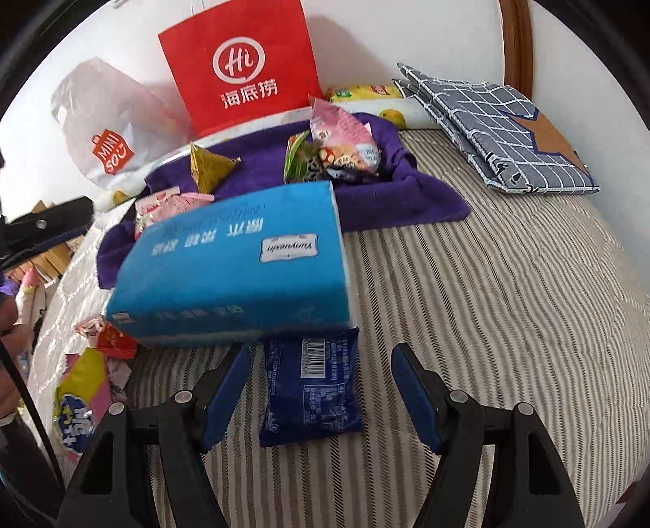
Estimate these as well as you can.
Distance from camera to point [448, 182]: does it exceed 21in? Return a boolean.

False

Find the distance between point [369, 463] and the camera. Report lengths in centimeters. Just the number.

10.0

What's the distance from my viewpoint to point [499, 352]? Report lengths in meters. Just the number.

0.118

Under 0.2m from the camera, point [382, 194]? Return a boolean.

True

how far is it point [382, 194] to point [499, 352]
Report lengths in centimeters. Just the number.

13.4

